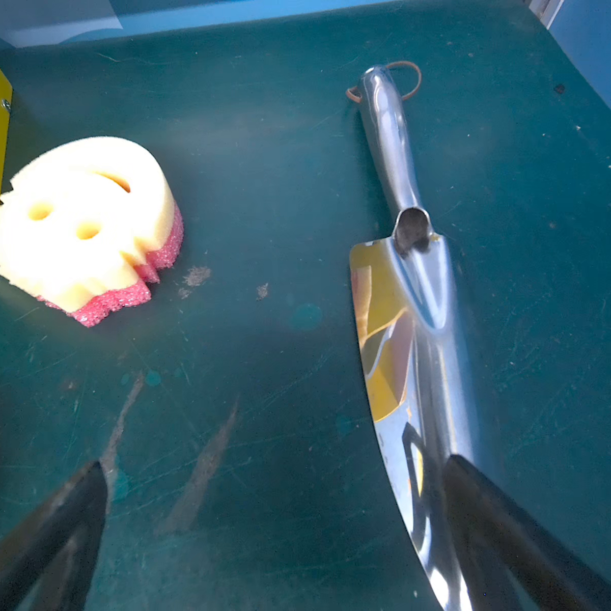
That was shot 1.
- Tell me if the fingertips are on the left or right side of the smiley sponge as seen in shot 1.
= right
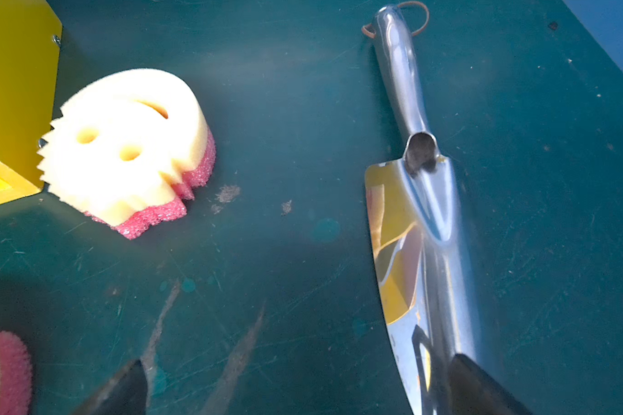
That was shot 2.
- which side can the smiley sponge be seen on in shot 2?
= left
